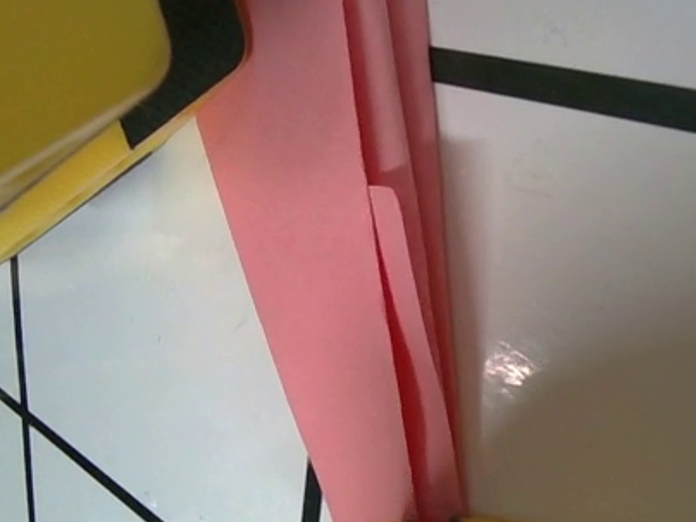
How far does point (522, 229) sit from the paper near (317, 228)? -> 28mm
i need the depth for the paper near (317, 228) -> 92mm
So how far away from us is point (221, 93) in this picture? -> 100mm
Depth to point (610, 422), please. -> 73mm
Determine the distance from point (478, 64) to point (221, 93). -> 40mm
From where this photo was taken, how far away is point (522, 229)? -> 77mm
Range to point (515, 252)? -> 78mm
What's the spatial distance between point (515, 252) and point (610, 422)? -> 22mm
